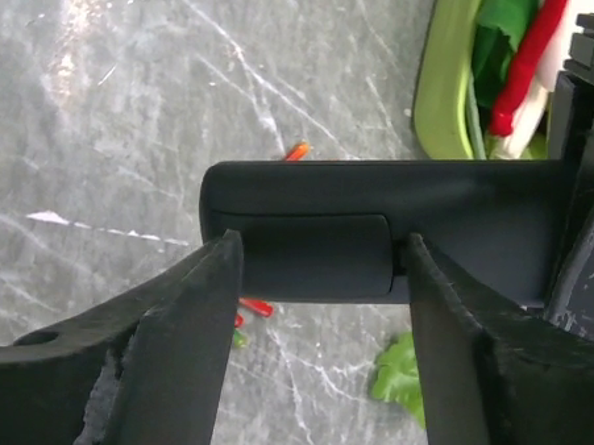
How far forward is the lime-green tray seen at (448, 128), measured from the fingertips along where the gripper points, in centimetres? Looks like 28.5 centimeters.
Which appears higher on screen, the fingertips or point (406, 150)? Point (406, 150) is higher in the shot.
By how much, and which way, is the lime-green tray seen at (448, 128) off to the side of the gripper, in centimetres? 11.0 centimeters to the right or so.
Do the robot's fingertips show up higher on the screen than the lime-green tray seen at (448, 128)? No.
